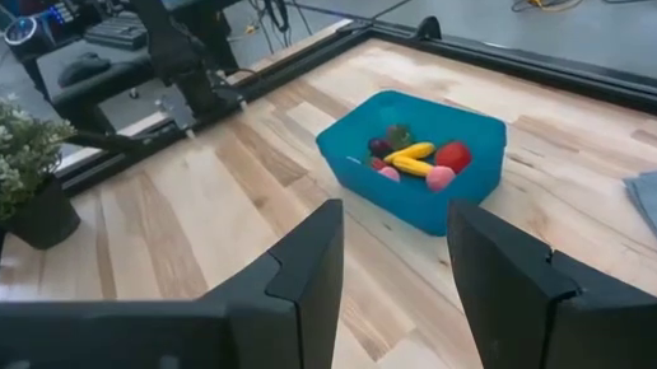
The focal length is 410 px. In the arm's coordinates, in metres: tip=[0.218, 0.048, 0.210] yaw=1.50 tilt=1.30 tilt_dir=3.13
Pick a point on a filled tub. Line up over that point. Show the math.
Filled tub: pixel (413, 159)
Spot straight below the gripper: below the picture
Offset right in the picture ≈ 0.005 m
Offset up in the picture ≈ 0.302 m
Picture right, in the arm's axes = (cos(yaw), sin(yaw)) = (cos(1.50), sin(1.50)) = (0.071, 0.997)
Picture up, in the arm's axes = (-sin(yaw), cos(yaw)) = (-0.997, 0.071)
Move = offset right * picture right + offset up * picture up = 0.005 * (0.071, 0.997) + 0.302 * (-0.997, 0.071) = (-0.301, 0.026) m
Target = tip + move = (0.218, 0.048) + (-0.301, 0.026) = (-0.083, 0.074) m
Length of the move = sqrt((-0.301)^2 + 0.026^2) = 0.302 m
Lined up to begin with (within 0.02 m)? 0.302 >= 0.02, so no
